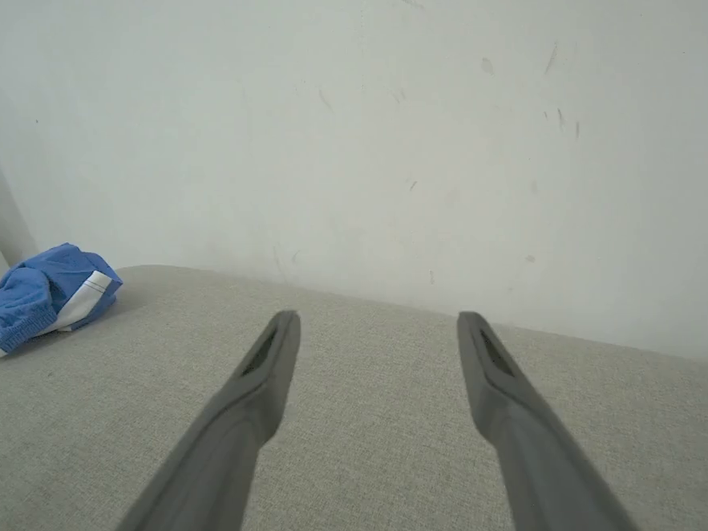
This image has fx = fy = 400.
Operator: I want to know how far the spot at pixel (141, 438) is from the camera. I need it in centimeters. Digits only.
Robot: 29.2
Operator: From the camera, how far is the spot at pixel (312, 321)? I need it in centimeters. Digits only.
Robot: 43.4
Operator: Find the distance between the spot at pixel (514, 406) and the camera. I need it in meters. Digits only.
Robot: 0.075
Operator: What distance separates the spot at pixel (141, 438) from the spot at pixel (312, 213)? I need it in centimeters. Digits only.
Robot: 37.3
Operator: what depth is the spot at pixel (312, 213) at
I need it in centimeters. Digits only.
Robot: 59.3
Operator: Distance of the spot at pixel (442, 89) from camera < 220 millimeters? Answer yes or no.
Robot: No
